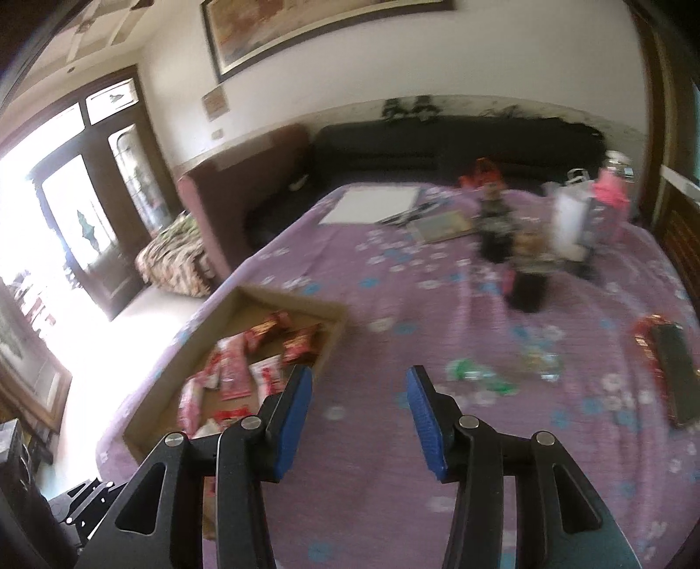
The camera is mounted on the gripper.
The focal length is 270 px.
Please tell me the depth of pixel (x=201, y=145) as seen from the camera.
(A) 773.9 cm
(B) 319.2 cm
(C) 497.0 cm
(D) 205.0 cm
(D) 205.0 cm
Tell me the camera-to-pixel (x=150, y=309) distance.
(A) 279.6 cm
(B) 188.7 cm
(B) 188.7 cm
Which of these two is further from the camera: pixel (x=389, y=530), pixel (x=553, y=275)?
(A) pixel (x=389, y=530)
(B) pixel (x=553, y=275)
(B) pixel (x=553, y=275)
